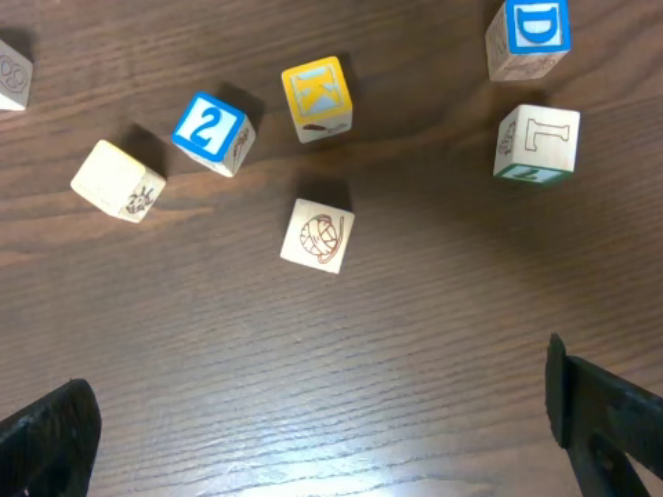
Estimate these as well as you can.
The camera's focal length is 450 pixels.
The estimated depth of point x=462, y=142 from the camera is 25.5 centimeters.
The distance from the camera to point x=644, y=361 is 24.5 centimeters.
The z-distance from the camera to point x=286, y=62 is 26.0 centimeters.
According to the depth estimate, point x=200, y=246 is 25.0 centimeters from the camera.
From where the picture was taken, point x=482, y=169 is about 25.4 centimeters away.
